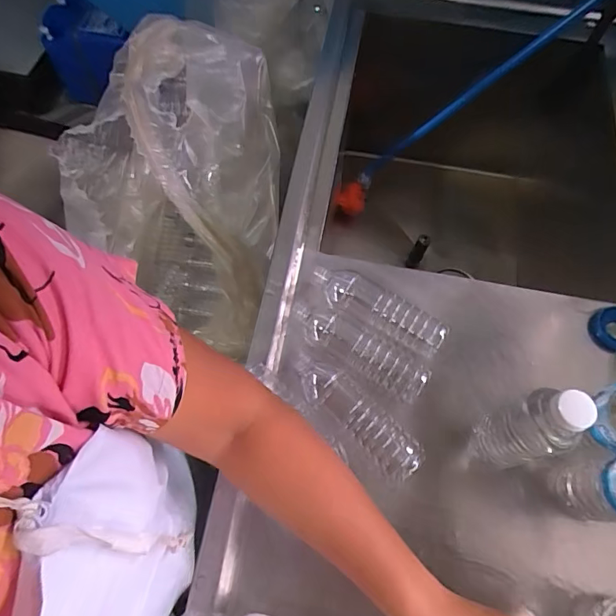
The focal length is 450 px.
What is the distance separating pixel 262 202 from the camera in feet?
2.81

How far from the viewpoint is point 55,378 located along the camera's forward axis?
222 mm

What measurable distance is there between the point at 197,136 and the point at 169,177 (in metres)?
0.09

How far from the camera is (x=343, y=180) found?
112.3cm

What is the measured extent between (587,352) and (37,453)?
82.3 cm

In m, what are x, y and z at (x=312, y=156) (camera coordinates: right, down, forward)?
(0.014, -0.439, 1.312)

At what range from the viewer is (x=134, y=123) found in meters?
0.77

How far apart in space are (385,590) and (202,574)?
0.20 m

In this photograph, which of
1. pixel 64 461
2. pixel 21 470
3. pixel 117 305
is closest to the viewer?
pixel 21 470

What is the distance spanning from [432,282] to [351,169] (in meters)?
0.62

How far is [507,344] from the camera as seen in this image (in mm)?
555

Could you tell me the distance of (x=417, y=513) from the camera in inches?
19.45

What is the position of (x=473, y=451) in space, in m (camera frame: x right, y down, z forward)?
(0.187, 0.161, 0.511)

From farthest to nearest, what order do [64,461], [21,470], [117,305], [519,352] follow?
[519,352], [117,305], [64,461], [21,470]

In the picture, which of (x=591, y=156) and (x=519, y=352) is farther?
(x=591, y=156)

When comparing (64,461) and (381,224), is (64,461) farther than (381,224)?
No

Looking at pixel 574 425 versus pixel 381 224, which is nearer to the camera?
pixel 574 425

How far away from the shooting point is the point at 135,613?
31.4 centimetres

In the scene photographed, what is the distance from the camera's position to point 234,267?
29.39 inches

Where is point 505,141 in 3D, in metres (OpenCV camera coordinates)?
(0.451, -0.380, 1.032)

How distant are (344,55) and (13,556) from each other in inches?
41.41

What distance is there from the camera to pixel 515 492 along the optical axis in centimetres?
52.3

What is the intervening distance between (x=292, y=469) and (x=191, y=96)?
67.3 cm
